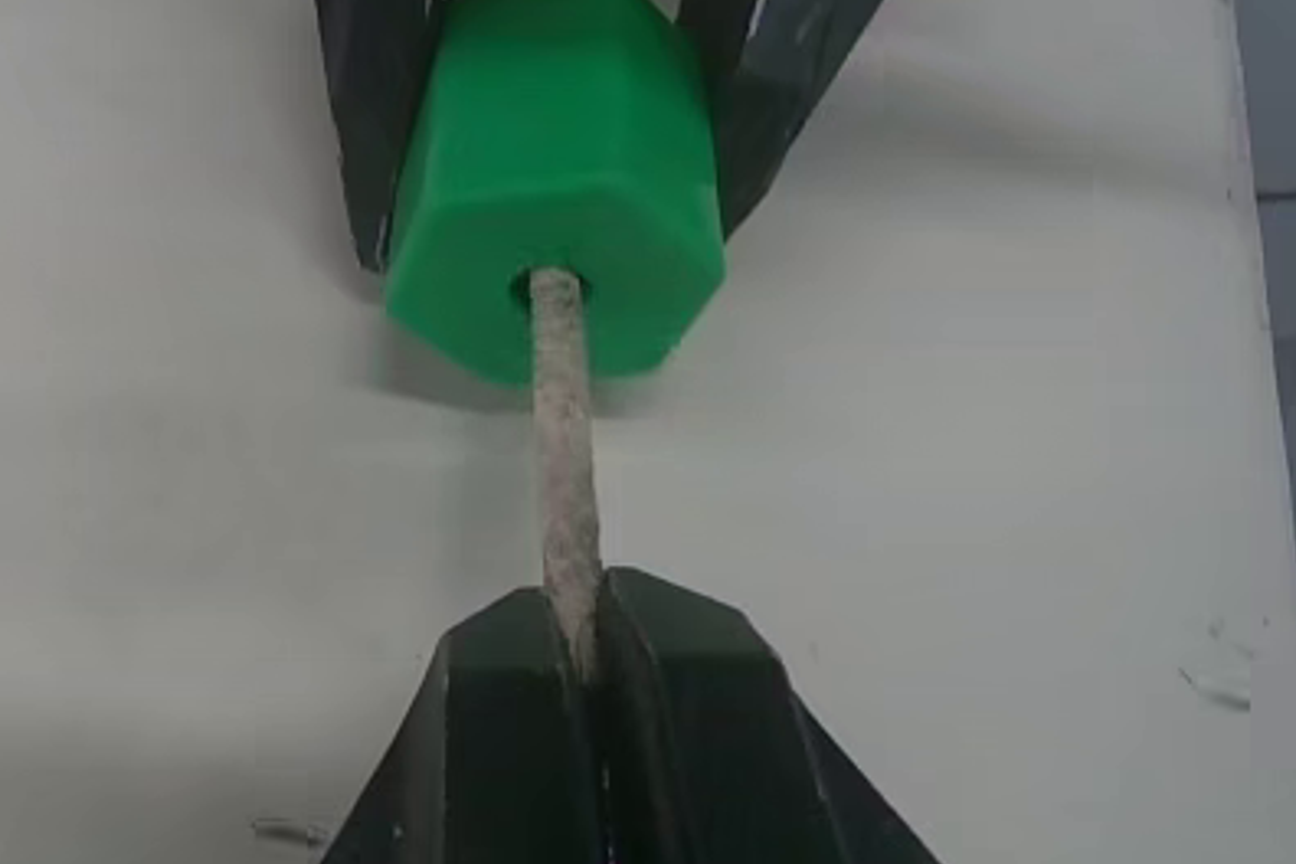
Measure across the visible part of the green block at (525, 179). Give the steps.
True size ≈ 3.0 cm
Opposite edges: (399, 193), (714, 159)
Size in the image = sqrt((714 - 399)^2 + (193 - 159)^2) = 317 px
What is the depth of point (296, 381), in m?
0.139
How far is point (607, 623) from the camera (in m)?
0.089
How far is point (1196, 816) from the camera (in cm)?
13.0
